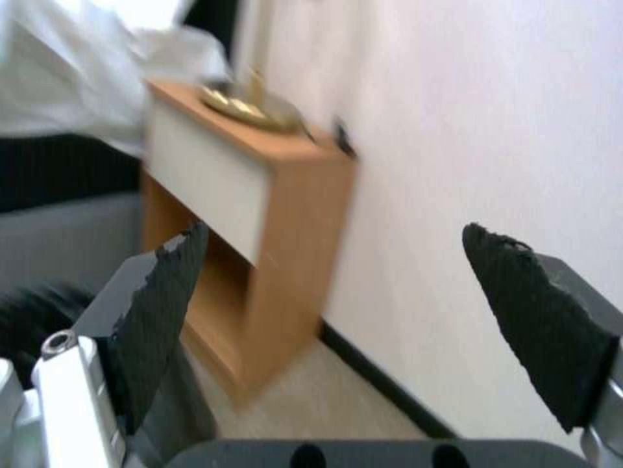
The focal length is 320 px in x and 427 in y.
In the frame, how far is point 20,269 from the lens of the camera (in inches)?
25.45

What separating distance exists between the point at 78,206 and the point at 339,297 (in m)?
0.667

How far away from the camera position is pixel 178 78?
85.2 centimetres

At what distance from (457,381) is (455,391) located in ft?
0.071

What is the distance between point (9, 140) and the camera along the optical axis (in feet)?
1.946

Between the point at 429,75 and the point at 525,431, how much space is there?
23.95 inches

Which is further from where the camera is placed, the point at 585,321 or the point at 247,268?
the point at 247,268

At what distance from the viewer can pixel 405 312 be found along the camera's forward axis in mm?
789

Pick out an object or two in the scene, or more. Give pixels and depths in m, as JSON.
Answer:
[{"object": "wall", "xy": [467, 130], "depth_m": 0.663}, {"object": "nightstand", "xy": [260, 214], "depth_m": 0.559}]

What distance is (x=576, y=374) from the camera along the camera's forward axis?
0.079 m

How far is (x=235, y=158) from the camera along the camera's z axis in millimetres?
572

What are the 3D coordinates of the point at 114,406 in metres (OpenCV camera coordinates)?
(-0.046, 0.030, 0.073)

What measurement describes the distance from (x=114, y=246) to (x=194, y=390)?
1.201ft

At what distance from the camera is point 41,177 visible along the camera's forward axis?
65.7 centimetres

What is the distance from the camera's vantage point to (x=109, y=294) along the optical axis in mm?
82

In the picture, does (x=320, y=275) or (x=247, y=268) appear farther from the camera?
(x=247, y=268)

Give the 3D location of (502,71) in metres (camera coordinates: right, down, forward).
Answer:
(0.371, -0.236, 0.615)
